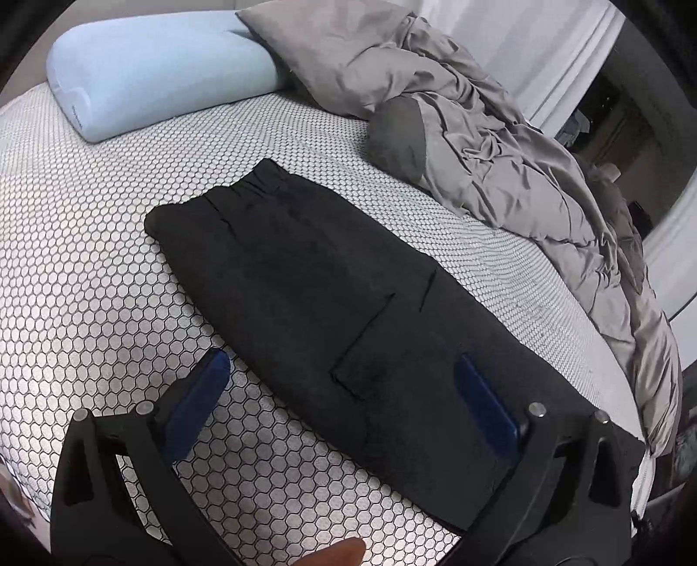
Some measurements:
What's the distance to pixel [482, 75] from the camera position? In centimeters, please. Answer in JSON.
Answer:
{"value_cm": 49.4}
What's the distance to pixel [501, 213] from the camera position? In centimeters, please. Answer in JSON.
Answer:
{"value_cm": 45.7}
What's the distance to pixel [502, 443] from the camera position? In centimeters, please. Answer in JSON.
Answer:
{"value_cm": 6.3}
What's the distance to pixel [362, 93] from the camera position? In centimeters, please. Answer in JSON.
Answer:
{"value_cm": 44.5}
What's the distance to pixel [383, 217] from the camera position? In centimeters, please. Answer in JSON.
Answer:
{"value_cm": 32.1}
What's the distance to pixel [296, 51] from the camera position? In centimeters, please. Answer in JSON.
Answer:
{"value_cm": 38.8}
